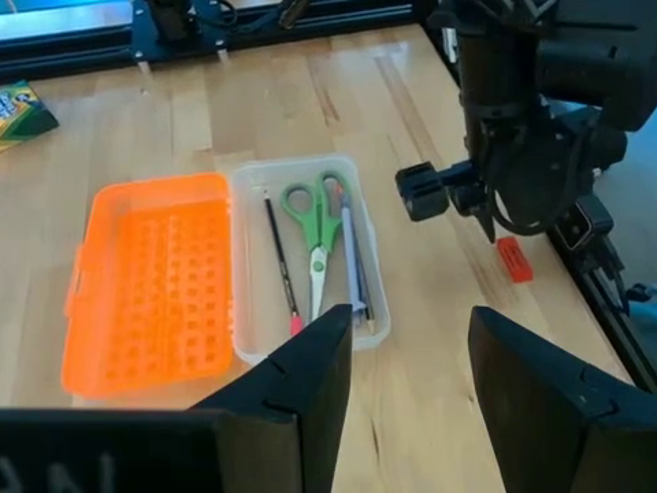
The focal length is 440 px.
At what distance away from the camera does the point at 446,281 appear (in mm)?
428

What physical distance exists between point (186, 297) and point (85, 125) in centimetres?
30.2

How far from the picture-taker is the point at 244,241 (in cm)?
45.7

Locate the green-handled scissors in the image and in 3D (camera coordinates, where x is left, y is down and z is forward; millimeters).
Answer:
(310, 226), at (17, -20, 455)

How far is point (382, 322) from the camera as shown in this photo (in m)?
0.392

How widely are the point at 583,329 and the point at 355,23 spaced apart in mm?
528

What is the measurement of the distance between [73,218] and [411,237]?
363mm

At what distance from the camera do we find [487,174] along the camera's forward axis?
334 millimetres

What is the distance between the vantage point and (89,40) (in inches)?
25.89

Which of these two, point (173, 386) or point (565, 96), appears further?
point (173, 386)

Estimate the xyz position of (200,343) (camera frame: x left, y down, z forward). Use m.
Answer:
(0.113, 0.086, 0.407)

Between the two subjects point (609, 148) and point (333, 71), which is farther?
point (333, 71)

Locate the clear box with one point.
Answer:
[252,192]

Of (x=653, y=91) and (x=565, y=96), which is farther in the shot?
(x=565, y=96)

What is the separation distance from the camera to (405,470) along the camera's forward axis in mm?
339

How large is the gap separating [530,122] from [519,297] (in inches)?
7.10

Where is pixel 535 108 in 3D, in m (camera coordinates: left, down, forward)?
(-0.148, -0.099, 0.304)

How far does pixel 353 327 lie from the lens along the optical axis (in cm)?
40.7

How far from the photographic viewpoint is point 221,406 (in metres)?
0.062
